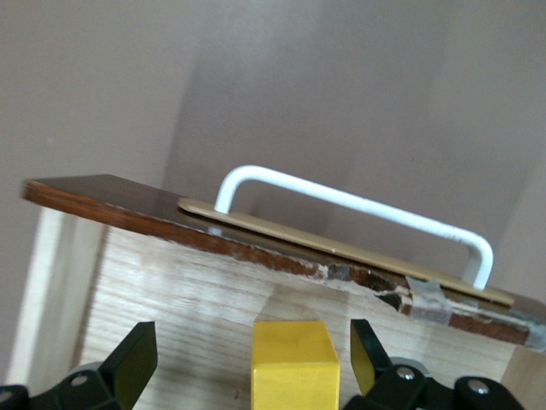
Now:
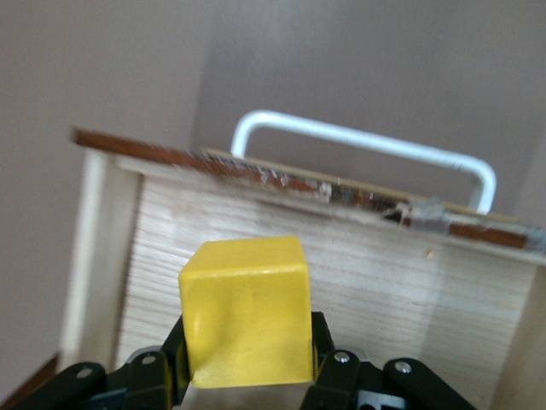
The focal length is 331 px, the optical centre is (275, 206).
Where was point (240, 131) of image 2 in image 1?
[226, 185]
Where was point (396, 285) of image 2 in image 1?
hidden
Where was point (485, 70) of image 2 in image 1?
[479, 117]
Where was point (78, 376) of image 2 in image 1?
on the gripper
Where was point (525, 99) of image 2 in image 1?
[513, 149]
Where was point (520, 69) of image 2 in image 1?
[512, 119]
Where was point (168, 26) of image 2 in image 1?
[149, 34]
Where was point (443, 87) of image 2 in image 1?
[436, 130]
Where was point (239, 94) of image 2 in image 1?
[223, 117]
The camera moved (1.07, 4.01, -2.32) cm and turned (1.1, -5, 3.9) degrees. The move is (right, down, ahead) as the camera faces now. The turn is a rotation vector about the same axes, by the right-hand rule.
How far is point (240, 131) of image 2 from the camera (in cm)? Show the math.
In image 1: (226, 185)
Lens distortion: small
With the camera's turn undone = (226, 185) rotated by (-1.1, 5, -3.9) degrees = (254, 194)
Disparity in y = 194 - 131 = 63 px
Pixels from centre = 194 - 206 = -12 px
Depth = (focal length * move down - pixels from centre * move ahead) / disparity = (331 * 4.01 - (-12) * (-2.32)) / 63 = (1327.31 - 27.84) / 63 = 1299.47 / 63 = 20.6 cm
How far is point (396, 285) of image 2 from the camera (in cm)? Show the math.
In image 1: hidden, so can't triangulate
Depth ~ 25.2 cm
